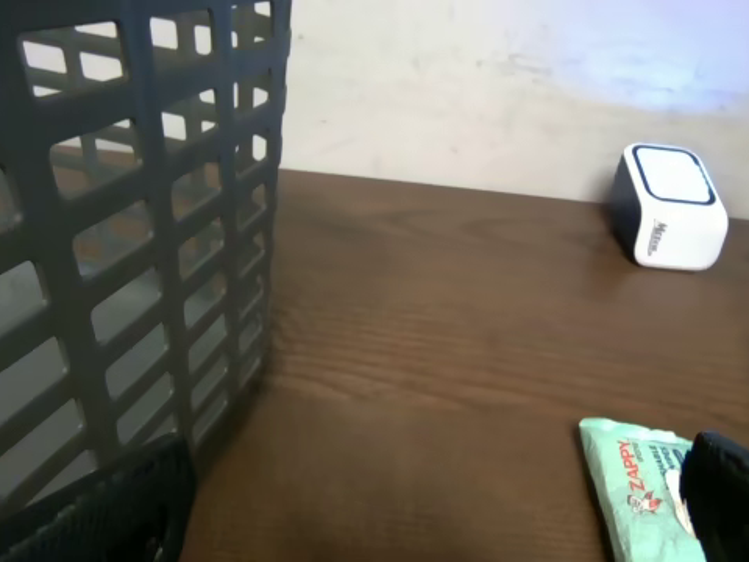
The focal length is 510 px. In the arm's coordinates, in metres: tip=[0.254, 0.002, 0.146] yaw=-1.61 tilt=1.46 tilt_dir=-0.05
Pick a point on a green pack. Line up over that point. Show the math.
Green pack: at (635, 455)
Spot straight below the gripper: below the image
Gap right in the image: about 0.127 m
Gap up in the image: about 0.116 m
Image right, in the arm's axes = (cos(yaw), sin(yaw)) = (cos(-1.61), sin(-1.61)) = (-0.039, -0.999)
Image up, in the arm's axes = (-sin(yaw), cos(yaw)) = (0.999, -0.039)
Move = gap right * image right + gap up * image up = 0.127 * (-0.039, -0.999) + 0.116 * (0.999, -0.039) = (0.111, -0.131) m
Goal = tip + move = (0.254, 0.002) + (0.111, -0.131) = (0.365, -0.129) m
Length of the move = sqrt(0.111^2 + (-0.131)^2) = 0.172 m
Lined up before moving (within 0.02 m)? 0.172 >= 0.02, so no
